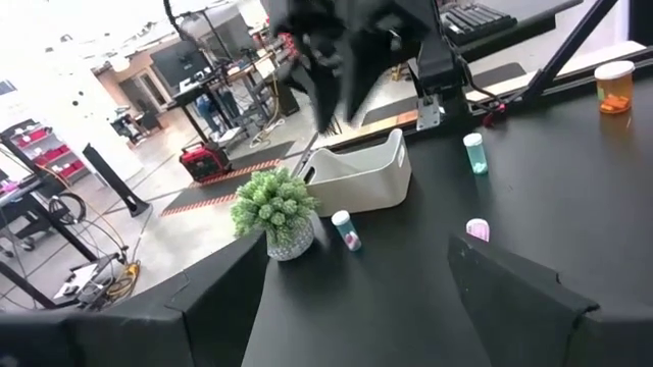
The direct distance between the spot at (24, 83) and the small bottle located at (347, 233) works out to 5.03 metres.
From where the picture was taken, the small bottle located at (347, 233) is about 0.49 metres away.
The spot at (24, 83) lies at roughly 3.81 metres from the camera.
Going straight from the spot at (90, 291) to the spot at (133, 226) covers 1.08 metres.
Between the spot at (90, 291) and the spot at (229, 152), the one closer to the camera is the spot at (90, 291).
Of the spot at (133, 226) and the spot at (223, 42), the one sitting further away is the spot at (223, 42).
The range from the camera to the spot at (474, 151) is 0.51 metres.
